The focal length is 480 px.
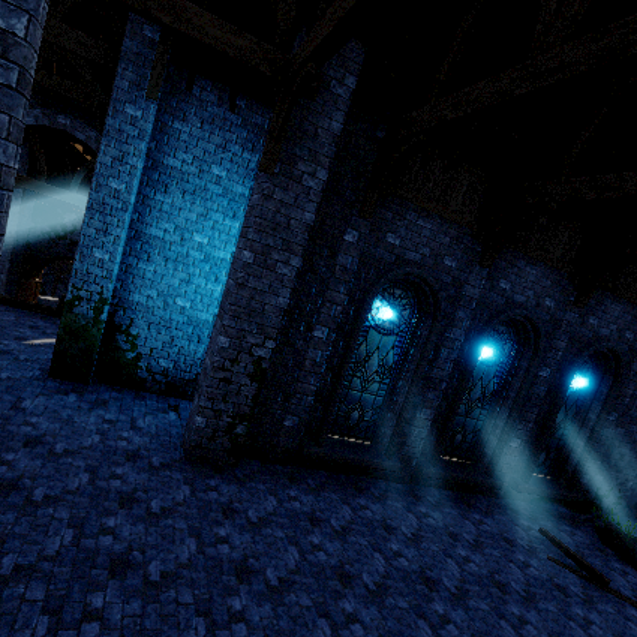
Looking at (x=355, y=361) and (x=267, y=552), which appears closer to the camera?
(x=267, y=552)

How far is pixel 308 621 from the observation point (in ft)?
17.9

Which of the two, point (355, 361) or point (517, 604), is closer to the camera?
point (517, 604)

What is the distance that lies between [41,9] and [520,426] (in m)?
11.6

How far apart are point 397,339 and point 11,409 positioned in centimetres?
760

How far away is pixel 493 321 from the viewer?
1061 cm

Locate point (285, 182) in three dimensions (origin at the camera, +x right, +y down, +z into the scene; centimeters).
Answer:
(-52, -225, 851)

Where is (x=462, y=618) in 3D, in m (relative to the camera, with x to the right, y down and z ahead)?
(2.09, 4.34, 6.33)

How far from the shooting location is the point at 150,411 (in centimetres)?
1079

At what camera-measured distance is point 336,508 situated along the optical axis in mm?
8619

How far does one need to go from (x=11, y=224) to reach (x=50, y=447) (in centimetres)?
1923

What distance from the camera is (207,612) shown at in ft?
17.0

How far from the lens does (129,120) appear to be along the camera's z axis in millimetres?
10609

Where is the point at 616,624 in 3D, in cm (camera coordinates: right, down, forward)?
(514, 525, 734)

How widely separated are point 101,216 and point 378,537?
28.1 ft

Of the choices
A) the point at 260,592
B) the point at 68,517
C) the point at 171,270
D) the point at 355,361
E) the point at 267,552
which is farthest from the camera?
the point at 171,270

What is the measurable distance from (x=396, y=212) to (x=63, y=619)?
8266 mm

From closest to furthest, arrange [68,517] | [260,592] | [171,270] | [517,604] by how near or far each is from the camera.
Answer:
1. [260,592]
2. [68,517]
3. [517,604]
4. [171,270]

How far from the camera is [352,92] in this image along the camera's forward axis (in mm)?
8586

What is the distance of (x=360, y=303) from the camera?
32.1ft

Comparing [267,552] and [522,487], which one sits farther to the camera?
[522,487]

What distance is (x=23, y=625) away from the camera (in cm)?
440

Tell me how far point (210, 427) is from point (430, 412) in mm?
4970
